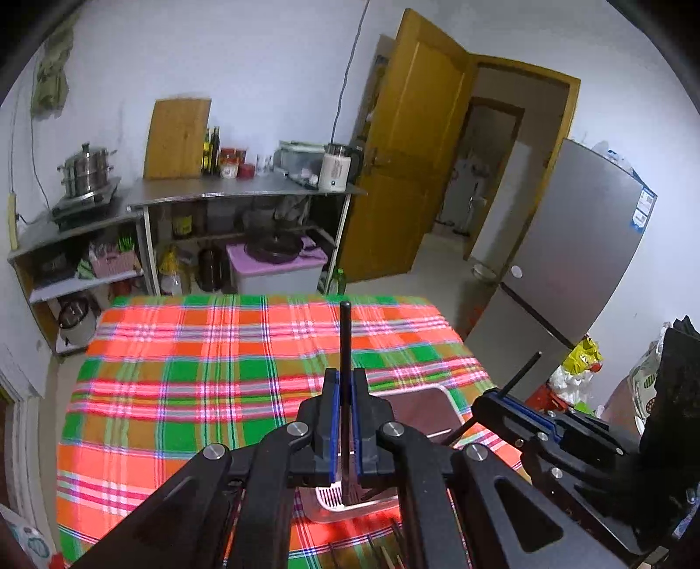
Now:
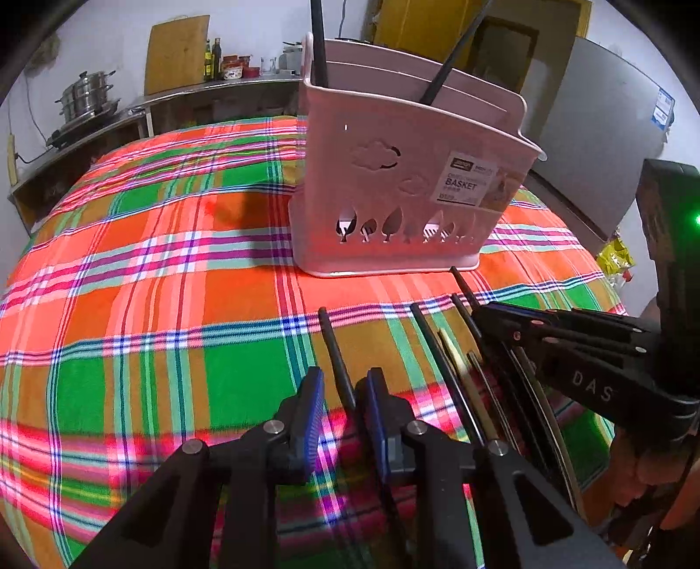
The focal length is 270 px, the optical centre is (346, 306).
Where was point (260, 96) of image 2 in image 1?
[253, 196]
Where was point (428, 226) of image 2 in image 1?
hidden
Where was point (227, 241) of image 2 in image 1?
hidden
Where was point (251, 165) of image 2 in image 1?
[264, 419]
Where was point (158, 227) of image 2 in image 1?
hidden
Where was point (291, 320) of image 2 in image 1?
[309, 549]
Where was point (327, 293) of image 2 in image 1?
[326, 534]
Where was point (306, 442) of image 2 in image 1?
on the gripper
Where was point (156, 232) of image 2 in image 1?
hidden
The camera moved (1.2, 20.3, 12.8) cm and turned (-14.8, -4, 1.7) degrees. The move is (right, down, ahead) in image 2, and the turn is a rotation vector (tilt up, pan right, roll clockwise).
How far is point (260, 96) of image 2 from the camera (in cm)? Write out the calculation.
Match in image 1: (253, 196)
Lens distortion: too large to triangulate
Estimated depth ≈ 109.2 cm
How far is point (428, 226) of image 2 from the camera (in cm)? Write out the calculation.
Match in image 1: hidden, so can't triangulate
Estimated depth ≈ 15.8 cm
